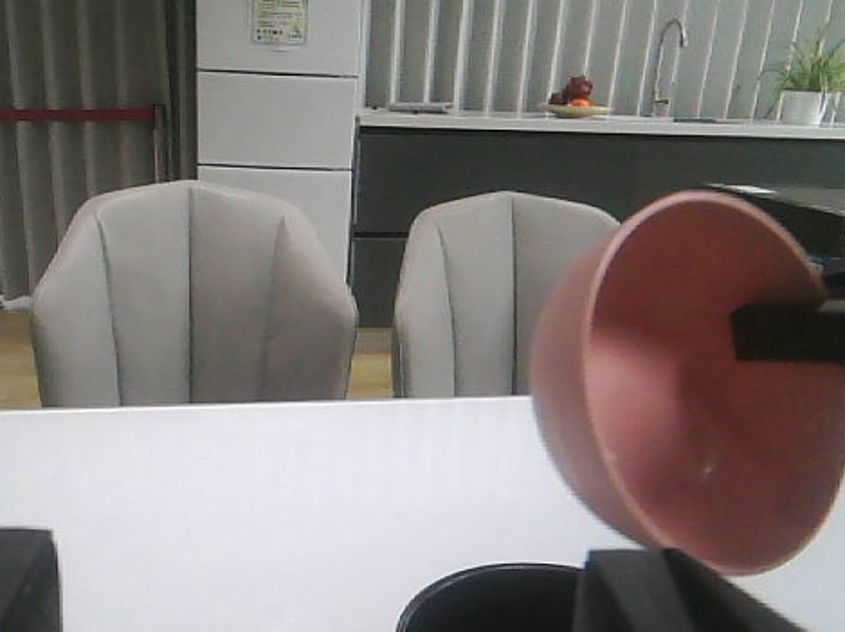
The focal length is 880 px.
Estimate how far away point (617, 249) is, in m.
0.31
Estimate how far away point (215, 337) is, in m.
1.44
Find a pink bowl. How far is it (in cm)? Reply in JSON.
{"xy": [705, 452], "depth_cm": 33.3}
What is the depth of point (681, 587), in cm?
8.7
